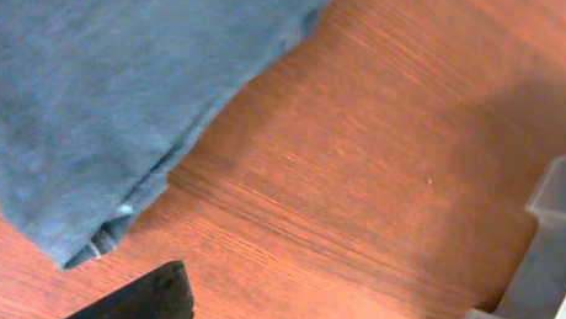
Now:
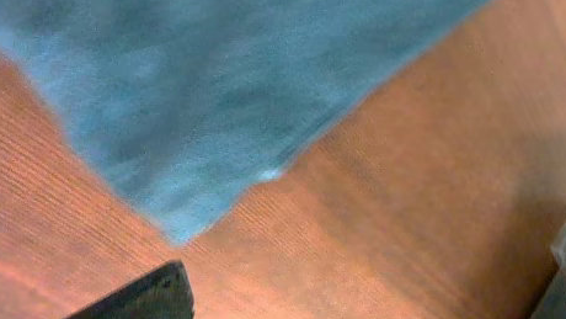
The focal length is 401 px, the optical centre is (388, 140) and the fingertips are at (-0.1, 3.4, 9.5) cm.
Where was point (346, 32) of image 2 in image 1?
[158, 95]
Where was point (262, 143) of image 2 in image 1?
[104, 191]
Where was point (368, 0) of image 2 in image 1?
[168, 66]
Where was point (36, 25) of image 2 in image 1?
out of view
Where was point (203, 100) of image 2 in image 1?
[59, 173]
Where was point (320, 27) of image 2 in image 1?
[135, 99]
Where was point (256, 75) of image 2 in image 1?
[93, 147]
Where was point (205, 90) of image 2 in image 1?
[59, 167]
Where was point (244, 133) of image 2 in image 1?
[90, 187]
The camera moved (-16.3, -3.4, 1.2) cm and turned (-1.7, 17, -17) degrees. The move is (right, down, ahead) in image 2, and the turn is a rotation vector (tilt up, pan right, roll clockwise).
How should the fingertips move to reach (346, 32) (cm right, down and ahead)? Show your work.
Match in image 1: (158, 95)
Lens distortion: small
Corrected for the turn = (158, 95) rotated by (1.7, -17, 17) degrees = (-5, -34)
Shift in x = -5 - 346 = -351 px
Pixels from centre = -5 - 388 = -393 px
Depth = (focal length × move right - pixels from centre × move ahead) / shift = (401 × (-16.3) - (-393) × 1.2) / (-351) = (-6536.3 - (-471.6)) / (-351) = -6064.7 / (-351) = 17.3 cm
Right of the camera = (x - centre x) × depth / focal length = (346 - 388) × 17.3 / 401 = -1.8 cm
Down from the camera = (y - centre y) × depth / focal length = (32 - 140) × 17.3 / 401 = -4.7 cm
Offset = (right, down, depth) - fingertips = (-1.8, -4.7, 17.3) - (-0.1, 3.4, 9.5) = (-1.7, -8.1, 7.8) cm
Between the fingers? no
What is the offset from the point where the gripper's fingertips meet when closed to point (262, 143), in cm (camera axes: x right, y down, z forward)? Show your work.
Match in image 1: (104, 191)
Lens distortion: small
Corrected for the turn = (104, 191) rotated by (1.7, -17, 17) degrees = (-131, 59)
Shift in x = -131 - 262 = -393 px
Pixels from centre = -131 - 388 = -519 px
Depth = (focal length × move right - pixels from centre × move ahead) / shift = (401 × (-16.3) - (-519) × 1.2) / (-393) = (-6536.3 - (-622.8)) / (-393) = -5913.5 / (-393) = 15.0 cm
Right of the camera = (x - centre x) × depth / focal length = (262 - 388) × 15.0 / 401 = -4.7 cm
Down from the camera = (y - centre y) × depth / focal length = (143 - 140) × 15.0 / 401 = 0.1 cm
Offset = (right, down, depth) - fingertips = (-4.7, 0.1, 15.0) - (-0.1, 3.4, 9.5) = (-4.6, -3.3, 5.5) cm
Between the fingers? no
